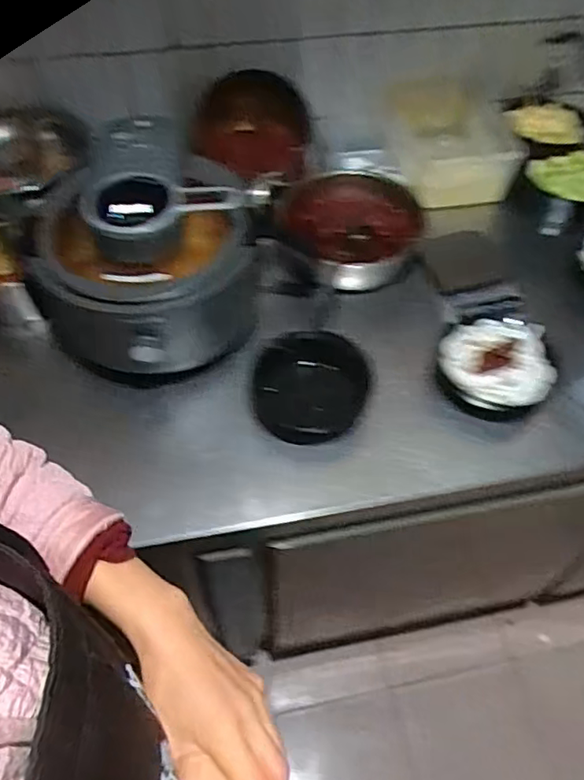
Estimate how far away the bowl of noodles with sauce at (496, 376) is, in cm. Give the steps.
Edges: (434, 369), (557, 369)
True size: about 17.5 cm
Size in the image = 557 - 434 = 123 px
Focal length: about 590 px
Depth = focal length * true size / size in the image = 590 * 17.5 / 123 = 83.9 cm
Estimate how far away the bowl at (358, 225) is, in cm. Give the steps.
Edges: (276, 229), (424, 229)
True size: about 24.6 cm
Size in the image = 424 - 276 = 148 px
Depth = focal length * true size / size in the image = 590 * 24.6 / 148 = 98.1 cm
